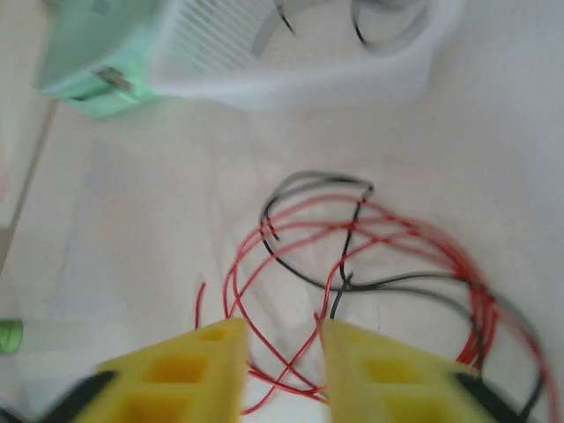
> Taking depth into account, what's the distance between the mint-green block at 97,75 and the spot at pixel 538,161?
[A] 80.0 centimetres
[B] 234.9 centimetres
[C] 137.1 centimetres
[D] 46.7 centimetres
[D]
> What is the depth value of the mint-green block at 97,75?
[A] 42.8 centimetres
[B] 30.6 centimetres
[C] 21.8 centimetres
[A]
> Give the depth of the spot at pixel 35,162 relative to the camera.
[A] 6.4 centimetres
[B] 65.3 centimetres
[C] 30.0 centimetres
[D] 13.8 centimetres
[B]
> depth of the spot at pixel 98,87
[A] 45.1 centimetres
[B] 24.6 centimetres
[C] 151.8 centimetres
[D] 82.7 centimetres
[A]
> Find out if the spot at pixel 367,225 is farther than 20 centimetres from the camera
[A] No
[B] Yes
[B]
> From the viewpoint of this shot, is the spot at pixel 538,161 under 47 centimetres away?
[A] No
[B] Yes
[B]
